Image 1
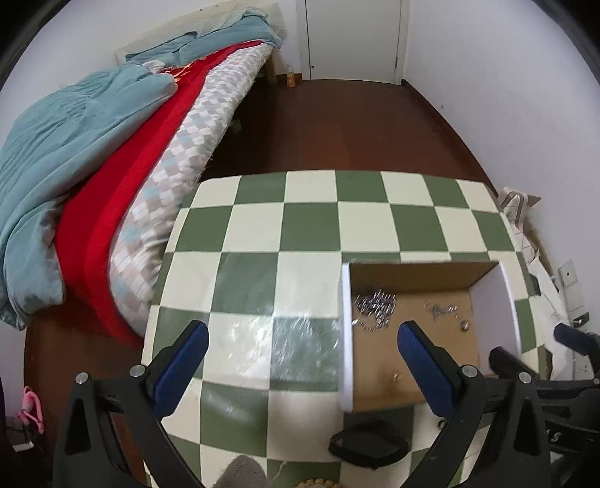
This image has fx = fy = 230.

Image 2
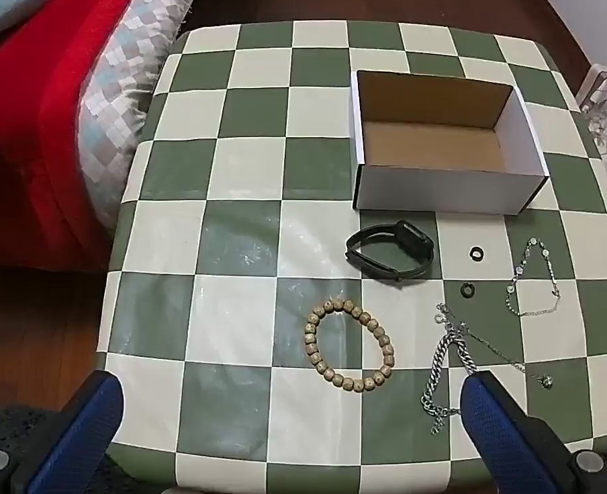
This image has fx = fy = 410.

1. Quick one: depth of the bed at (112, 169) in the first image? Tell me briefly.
Approximately 34.6 cm.
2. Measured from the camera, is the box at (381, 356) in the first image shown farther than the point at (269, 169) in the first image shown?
No
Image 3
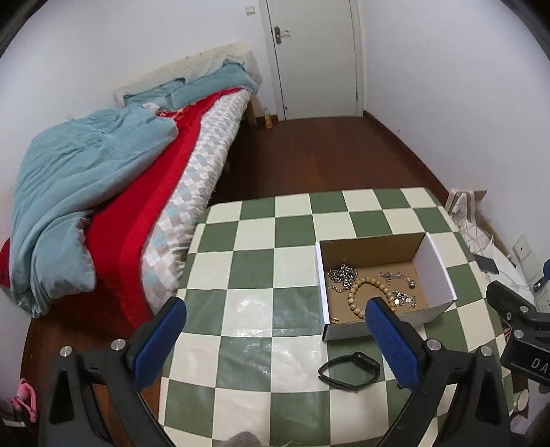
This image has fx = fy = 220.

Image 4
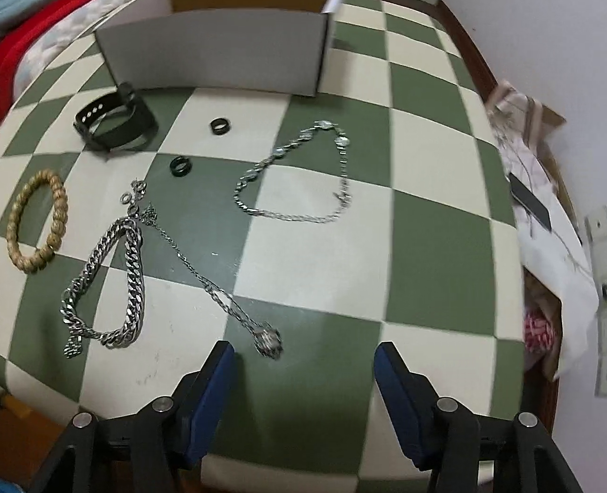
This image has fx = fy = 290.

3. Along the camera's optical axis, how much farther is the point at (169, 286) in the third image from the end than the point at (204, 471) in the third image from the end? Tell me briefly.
7.1 cm, approximately.
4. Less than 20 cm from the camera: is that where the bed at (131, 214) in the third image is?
No
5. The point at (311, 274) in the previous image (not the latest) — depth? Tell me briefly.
Around 34.3 cm.
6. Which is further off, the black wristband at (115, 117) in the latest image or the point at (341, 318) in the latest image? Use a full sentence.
That would be the black wristband at (115, 117) in the latest image.
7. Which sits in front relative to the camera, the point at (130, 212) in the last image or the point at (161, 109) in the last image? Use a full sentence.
The nearer one is the point at (130, 212) in the last image.
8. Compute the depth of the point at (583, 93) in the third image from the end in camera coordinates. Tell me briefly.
It's roughly 74.0 cm from the lens.
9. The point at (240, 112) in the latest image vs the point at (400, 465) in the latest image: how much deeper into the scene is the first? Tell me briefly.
My estimate is 7.6 cm.
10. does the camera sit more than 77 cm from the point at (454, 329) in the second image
No
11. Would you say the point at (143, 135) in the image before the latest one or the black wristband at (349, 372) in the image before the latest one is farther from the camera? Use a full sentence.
The more distant is the point at (143, 135) in the image before the latest one.
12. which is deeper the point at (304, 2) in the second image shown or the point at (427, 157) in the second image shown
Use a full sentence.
The point at (304, 2) in the second image shown is deeper.
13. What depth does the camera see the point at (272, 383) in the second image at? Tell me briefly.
Close to 33.1 cm.
